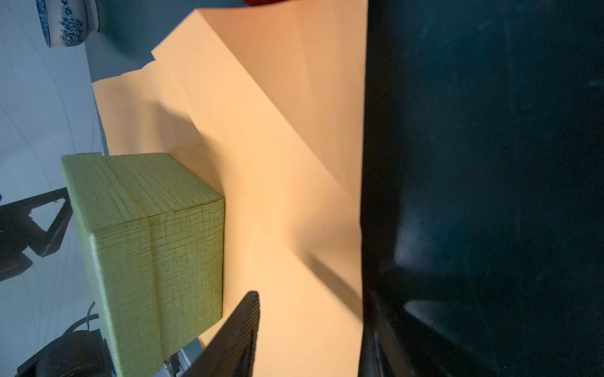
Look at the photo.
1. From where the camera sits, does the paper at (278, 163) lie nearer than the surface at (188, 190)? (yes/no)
Yes
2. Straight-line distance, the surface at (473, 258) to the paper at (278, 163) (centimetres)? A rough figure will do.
8 cm
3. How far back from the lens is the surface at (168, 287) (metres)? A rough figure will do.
0.14 m
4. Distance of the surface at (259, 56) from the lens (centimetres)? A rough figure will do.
9 cm
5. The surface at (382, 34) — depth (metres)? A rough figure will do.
0.08 m
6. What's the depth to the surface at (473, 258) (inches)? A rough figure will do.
3 in
